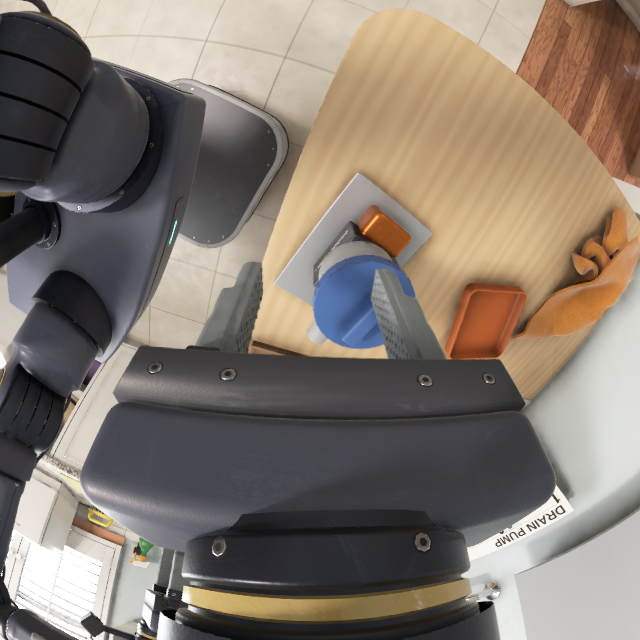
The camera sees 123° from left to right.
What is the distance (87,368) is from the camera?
14.16 inches

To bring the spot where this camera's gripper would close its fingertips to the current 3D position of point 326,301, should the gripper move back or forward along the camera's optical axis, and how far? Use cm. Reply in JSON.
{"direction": "forward", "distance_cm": 7.5}

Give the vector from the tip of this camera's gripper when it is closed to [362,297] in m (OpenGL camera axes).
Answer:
(0.035, -0.004, -0.073)

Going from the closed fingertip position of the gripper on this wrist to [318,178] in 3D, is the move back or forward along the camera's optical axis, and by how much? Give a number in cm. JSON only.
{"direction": "forward", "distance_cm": 12.0}

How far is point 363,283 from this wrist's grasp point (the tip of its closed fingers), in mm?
74

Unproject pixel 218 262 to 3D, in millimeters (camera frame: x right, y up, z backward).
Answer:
(-434, 246, -1210)

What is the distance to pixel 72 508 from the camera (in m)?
0.880

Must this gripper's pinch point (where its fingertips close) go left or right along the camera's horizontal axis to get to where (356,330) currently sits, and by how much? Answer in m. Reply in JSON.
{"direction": "right", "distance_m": 0.029}

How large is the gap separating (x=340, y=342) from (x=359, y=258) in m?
0.078

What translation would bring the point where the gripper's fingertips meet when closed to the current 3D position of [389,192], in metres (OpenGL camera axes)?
(0.074, 0.113, -0.128)

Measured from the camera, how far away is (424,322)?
11.8 centimetres

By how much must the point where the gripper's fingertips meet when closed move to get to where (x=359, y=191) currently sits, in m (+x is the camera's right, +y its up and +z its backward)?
(0.041, 0.109, -0.121)

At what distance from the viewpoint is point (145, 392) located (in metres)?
0.063

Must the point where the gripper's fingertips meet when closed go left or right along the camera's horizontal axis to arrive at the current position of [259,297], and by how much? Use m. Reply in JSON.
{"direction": "left", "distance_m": 0.030}

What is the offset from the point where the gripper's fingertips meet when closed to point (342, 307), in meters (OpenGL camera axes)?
(0.019, -0.012, -0.078)

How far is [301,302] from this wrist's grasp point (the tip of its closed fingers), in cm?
20.8

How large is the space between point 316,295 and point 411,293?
77mm

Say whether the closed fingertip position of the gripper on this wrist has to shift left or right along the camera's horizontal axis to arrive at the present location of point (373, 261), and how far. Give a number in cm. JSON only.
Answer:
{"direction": "right", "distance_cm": 4.1}

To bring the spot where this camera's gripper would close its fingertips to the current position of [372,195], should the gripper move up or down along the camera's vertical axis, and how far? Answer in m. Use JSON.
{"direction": "up", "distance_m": 0.107}

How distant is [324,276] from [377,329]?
6.6 centimetres
